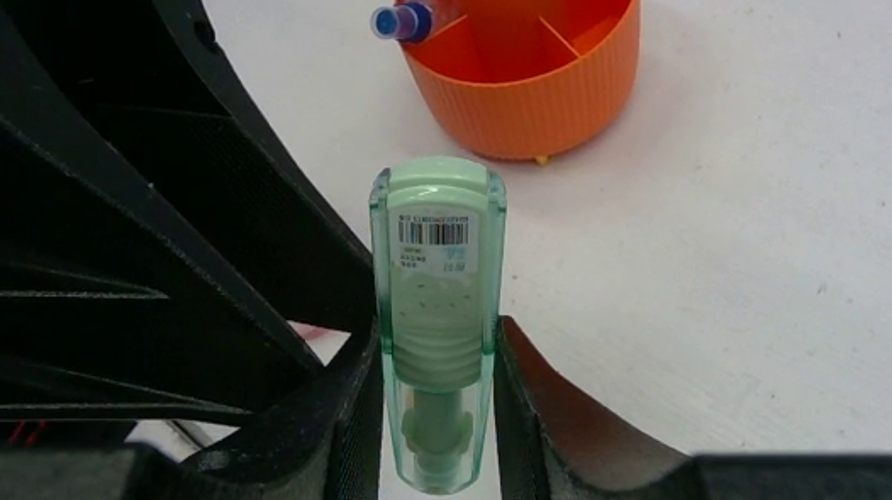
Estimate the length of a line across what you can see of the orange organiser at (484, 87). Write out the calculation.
True span ≈ 11.5 cm
Edge pixels: (440, 31), (638, 39)
Apparent span = √((638 - 440)² + (39 - 31)²) = 198 px
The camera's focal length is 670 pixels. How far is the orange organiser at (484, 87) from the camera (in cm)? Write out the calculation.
Depth = focal length × true span / apparent span = 670 × 11.5 / 198 = 38.9 cm
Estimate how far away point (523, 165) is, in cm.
44.8
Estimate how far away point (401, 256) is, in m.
0.129
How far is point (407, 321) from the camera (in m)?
0.136
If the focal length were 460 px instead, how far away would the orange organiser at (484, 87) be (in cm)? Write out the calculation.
Depth = focal length × true span / apparent span = 460 × 11.5 / 198 = 26.7 cm
